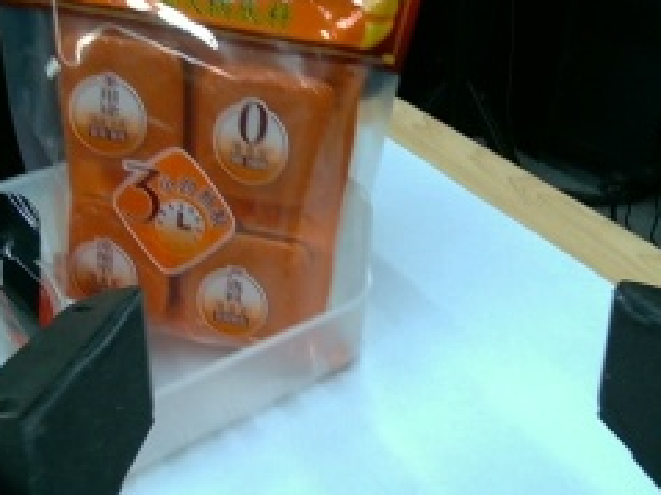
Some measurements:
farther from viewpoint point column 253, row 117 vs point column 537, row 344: Point column 537, row 344
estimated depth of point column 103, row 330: 8 cm
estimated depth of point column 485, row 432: 28 cm
